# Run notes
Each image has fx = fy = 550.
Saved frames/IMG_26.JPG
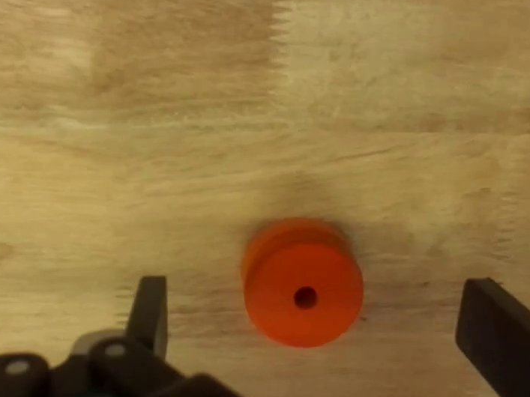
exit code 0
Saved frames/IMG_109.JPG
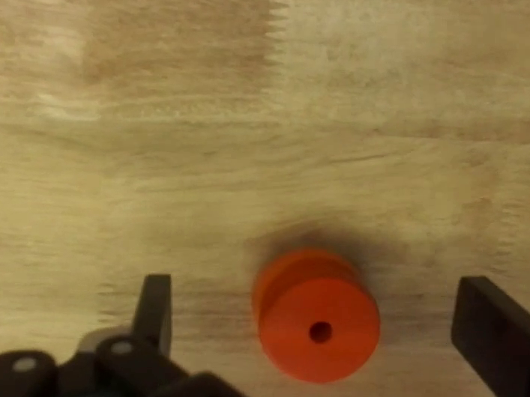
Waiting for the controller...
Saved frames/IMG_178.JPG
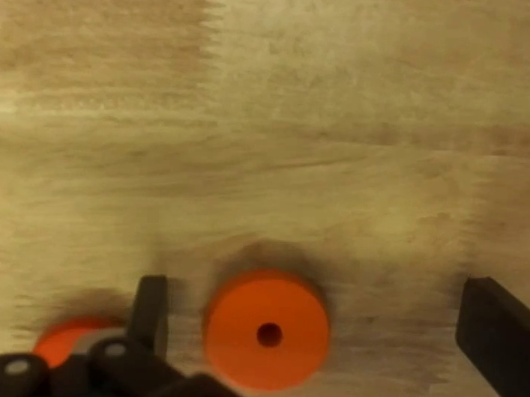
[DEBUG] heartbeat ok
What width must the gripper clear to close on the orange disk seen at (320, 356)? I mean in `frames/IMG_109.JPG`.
~35 millimeters
